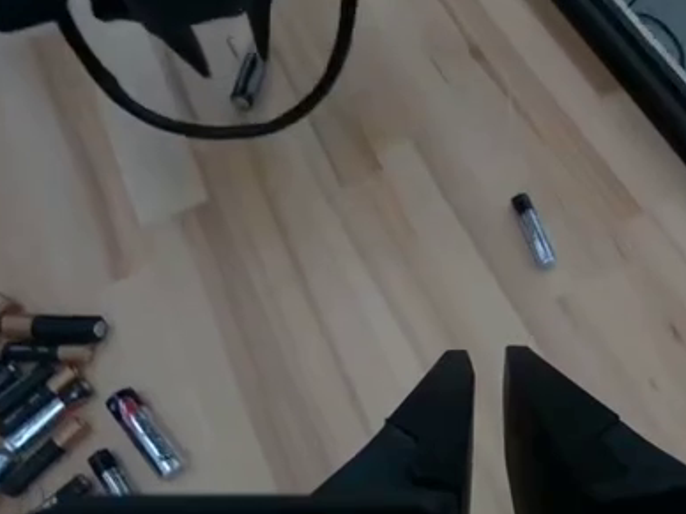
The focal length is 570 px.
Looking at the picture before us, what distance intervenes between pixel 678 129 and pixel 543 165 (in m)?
0.078

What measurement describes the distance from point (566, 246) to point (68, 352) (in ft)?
0.868

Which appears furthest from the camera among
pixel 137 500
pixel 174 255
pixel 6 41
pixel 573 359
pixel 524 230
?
pixel 6 41

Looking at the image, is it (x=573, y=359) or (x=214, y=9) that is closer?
(x=214, y=9)

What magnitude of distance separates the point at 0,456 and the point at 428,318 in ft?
0.702

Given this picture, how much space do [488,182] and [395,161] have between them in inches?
2.19

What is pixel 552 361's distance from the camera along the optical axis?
0.905 ft

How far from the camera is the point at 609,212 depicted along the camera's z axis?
0.996 feet

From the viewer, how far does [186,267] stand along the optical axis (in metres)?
0.327

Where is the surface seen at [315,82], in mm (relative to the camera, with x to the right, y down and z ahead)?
(-16, -109, 369)

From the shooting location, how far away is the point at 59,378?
1.006 ft

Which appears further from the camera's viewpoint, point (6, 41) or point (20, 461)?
point (6, 41)

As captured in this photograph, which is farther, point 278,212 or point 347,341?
point 278,212

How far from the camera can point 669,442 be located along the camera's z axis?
0.251 meters

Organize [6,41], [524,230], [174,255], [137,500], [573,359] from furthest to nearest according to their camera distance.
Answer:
[6,41], [174,255], [524,230], [573,359], [137,500]

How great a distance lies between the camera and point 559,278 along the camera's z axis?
0.293 m

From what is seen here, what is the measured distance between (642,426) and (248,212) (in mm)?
235

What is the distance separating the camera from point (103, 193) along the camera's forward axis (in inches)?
14.00

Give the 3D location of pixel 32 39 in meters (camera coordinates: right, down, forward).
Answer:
(-0.204, -0.144, 0.416)

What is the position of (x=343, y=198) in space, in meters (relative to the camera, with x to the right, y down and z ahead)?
(0.001, -0.033, 0.331)

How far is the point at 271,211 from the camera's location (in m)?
0.335

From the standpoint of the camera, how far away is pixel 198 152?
1.177ft

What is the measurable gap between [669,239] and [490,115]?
0.409 feet
